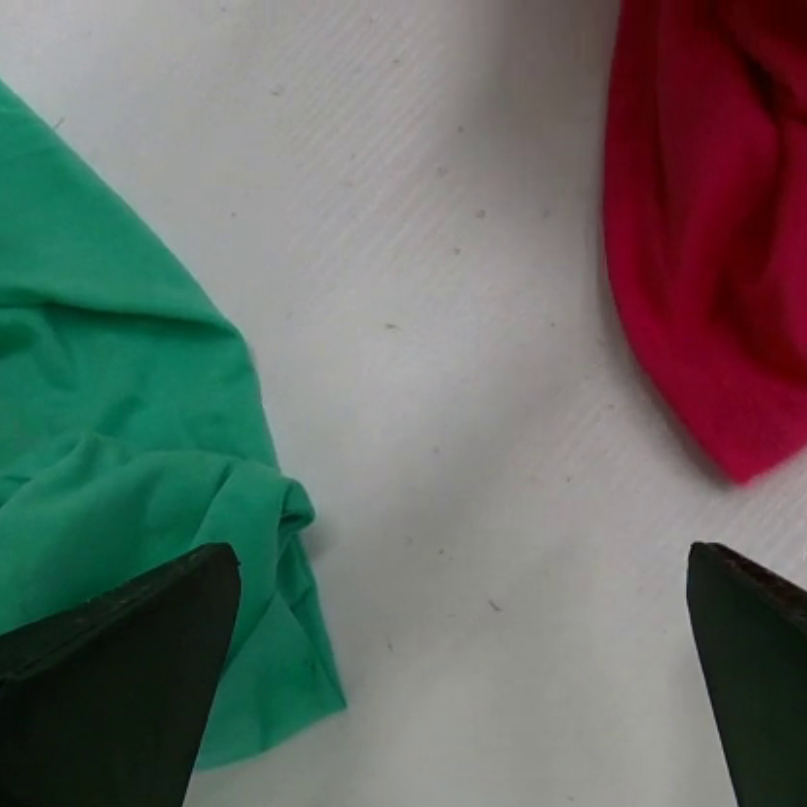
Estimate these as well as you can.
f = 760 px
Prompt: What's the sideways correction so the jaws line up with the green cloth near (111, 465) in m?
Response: left by 0.090 m

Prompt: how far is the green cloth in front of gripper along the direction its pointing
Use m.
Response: roughly 0.044 m

